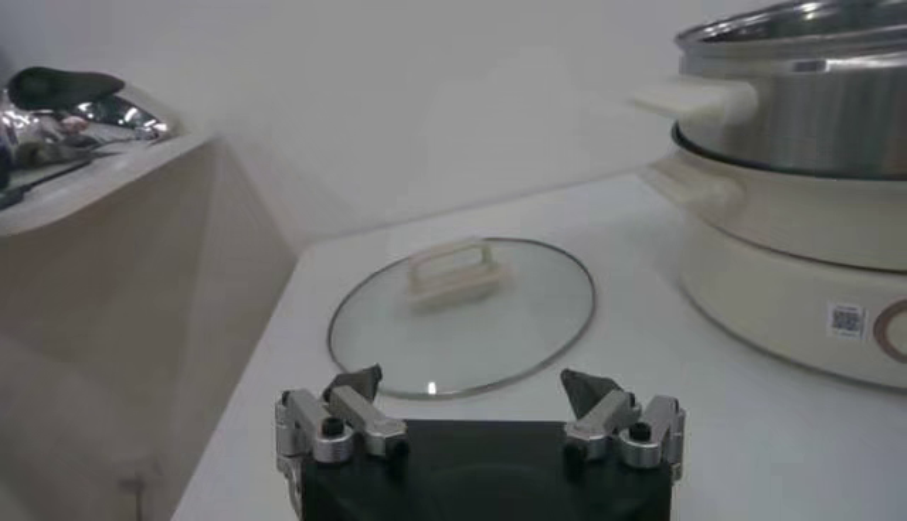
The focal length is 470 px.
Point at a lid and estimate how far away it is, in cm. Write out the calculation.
Pixel: (464, 315)
Opposite edges: (329, 344), (593, 292)
Size in pixels = √((593 - 329)² + (344 - 292)²) = 269 px
Actual size ≈ 27.0 cm
Distance from the camera = focal length · actual size / size in pixels = 470 · 27.0 / 269 = 47.2 cm
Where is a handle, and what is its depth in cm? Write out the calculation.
Pixel: (690, 98)
Opposite edges: (636, 93), (757, 105)
Size in pixels = √((757 - 636)² + (105 - 93)²) = 122 px
Actual size ≈ 8.1 cm
Distance from the camera = focal length · actual size / size in pixels = 470 · 8.1 / 122 = 31.2 cm
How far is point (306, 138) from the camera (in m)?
0.666
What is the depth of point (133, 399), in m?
0.854
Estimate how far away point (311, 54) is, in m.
0.617
